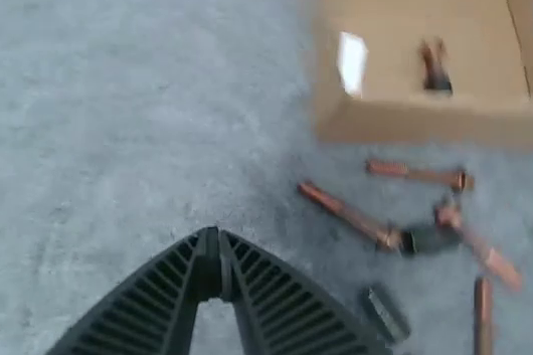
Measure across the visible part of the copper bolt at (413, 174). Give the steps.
Real size ≈ 7.4 cm
Opposite edges: (366, 169), (474, 182)
Size in pixels = √((474 - 366)² + (182 - 169)²) = 109 px
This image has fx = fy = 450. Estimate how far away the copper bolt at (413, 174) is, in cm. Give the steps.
Depth = focal length × real size / size in pixels = 450 × 7.4 / 109 = 30.6 cm
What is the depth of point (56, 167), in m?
0.285
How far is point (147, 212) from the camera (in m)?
0.285
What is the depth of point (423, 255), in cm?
30.6
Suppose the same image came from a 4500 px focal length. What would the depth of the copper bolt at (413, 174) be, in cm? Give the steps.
Depth = focal length × real size / size in pixels = 4500 × 7.4 / 109 = 305.5 cm
